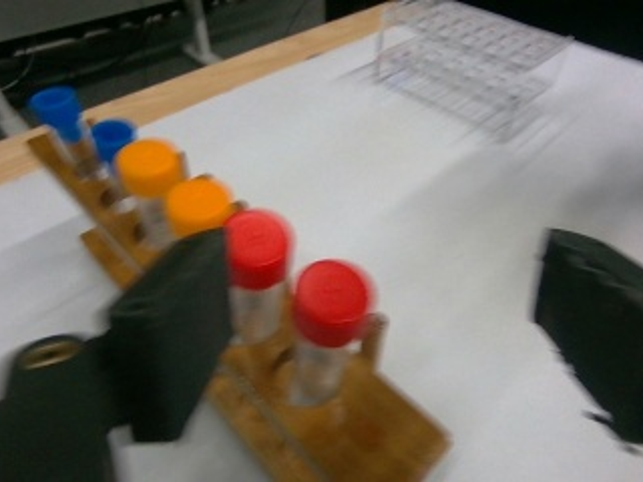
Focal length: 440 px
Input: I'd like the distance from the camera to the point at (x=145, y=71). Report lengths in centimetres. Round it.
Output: 177 centimetres from the camera.
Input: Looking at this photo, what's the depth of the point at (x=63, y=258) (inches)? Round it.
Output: Estimated at 11 inches.
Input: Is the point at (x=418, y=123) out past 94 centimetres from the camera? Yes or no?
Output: no
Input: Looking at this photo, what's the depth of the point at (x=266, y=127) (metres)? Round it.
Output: Its depth is about 0.40 metres.
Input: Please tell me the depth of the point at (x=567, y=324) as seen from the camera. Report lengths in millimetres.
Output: Roughly 84 millimetres from the viewpoint.
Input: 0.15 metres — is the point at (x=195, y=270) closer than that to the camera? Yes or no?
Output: yes
